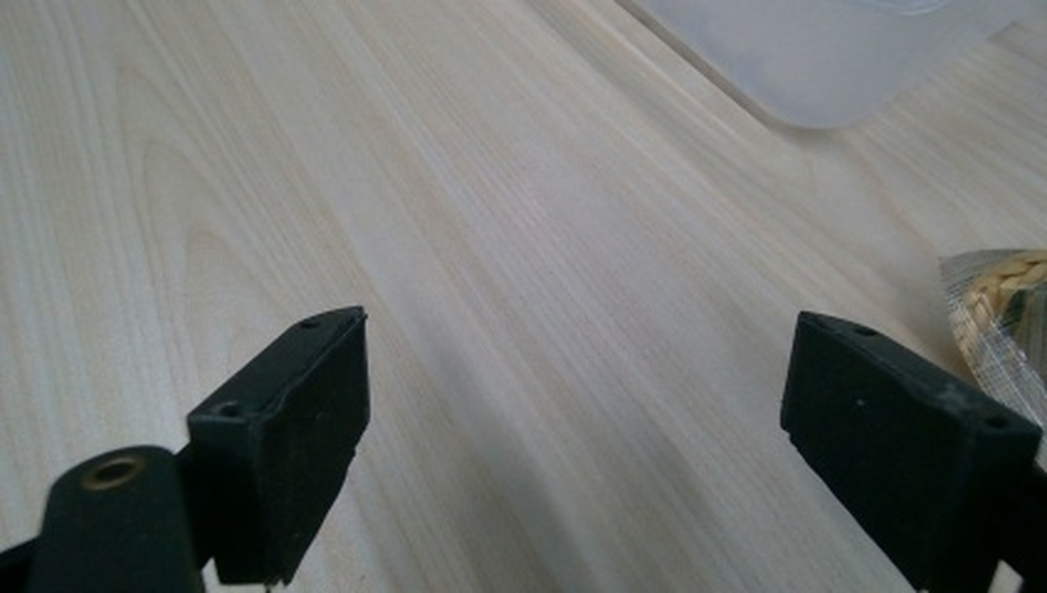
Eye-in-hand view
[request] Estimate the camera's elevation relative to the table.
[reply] 5.2in
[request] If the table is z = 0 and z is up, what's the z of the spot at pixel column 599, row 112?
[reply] 0.0in
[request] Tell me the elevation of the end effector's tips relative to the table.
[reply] 1.2in
